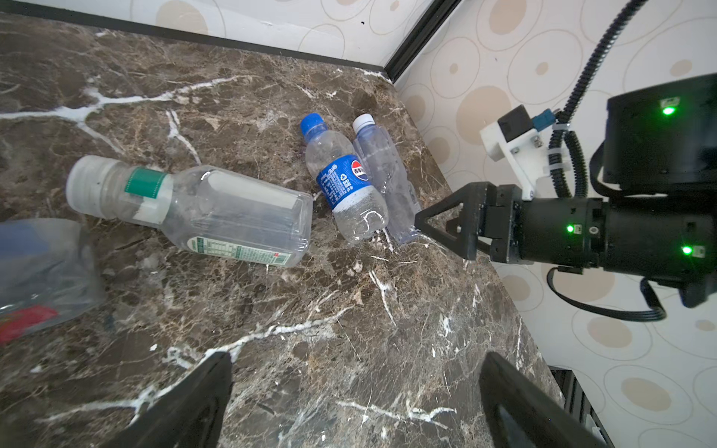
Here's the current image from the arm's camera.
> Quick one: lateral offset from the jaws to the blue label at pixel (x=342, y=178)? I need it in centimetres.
Left 1.2 cm.
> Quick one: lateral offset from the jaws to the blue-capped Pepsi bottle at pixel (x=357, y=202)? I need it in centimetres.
Right 0.5 cm.
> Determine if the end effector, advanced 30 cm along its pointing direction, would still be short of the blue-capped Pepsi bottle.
No.
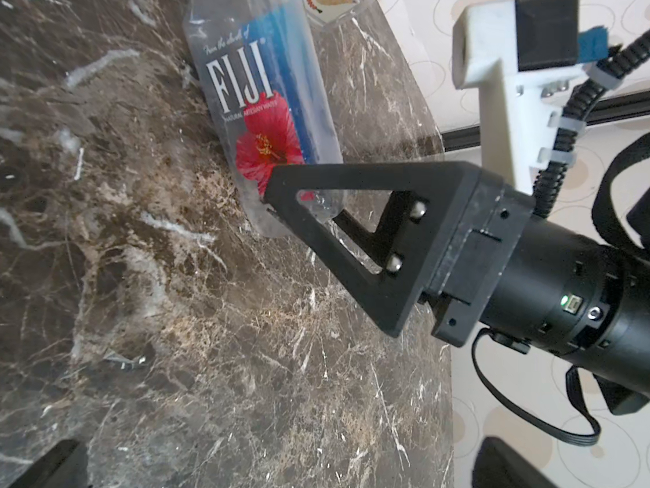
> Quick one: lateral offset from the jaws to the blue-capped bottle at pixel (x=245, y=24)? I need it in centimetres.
Left 1.3 cm.
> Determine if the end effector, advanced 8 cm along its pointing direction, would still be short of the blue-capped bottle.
Yes.
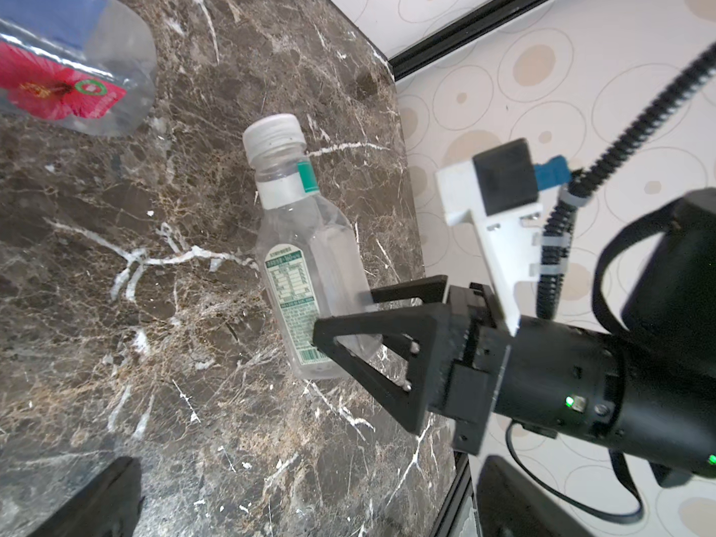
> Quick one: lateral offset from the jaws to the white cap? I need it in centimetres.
Left 1.7 cm.
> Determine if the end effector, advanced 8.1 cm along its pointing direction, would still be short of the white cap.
Yes.
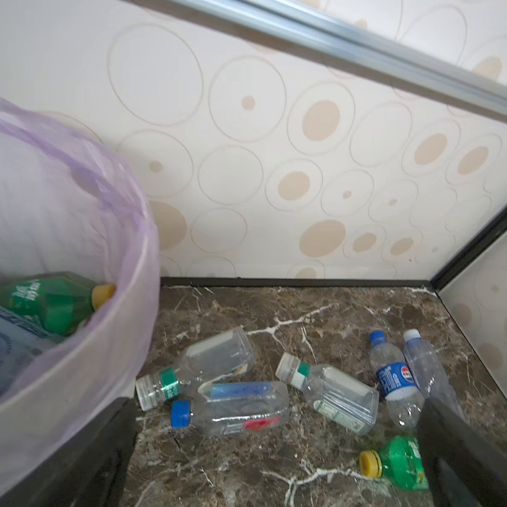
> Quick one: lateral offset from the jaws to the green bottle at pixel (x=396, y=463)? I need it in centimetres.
Right 17.8 cm.
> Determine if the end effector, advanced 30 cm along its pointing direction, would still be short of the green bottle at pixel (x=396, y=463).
No.
